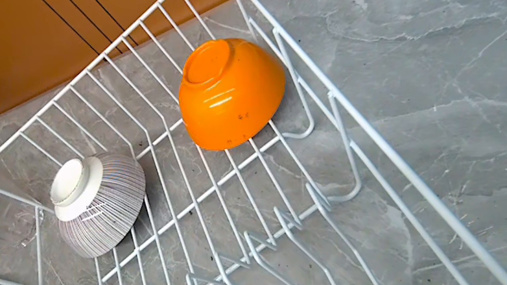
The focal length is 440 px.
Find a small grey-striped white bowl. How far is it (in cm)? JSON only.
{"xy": [99, 184], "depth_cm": 44.1}
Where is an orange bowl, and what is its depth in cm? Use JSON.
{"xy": [233, 84], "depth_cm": 40.3}
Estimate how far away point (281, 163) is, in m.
0.42
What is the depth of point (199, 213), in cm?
44.1
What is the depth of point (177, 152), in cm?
50.9
